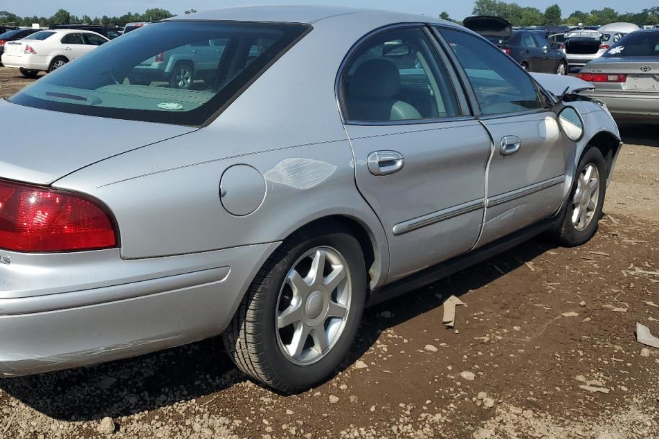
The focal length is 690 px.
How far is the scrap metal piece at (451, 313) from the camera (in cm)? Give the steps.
Opposite edges: (457, 297), (443, 325)
Actual size: about 16.5 cm
Size in pixels = sqrt((457 - 443)^2 + (325 - 297)^2) = 31 px
Distance from the camera = focal length * actual size / size in pixels = 690 * 16.5 / 31 = 367.3 cm
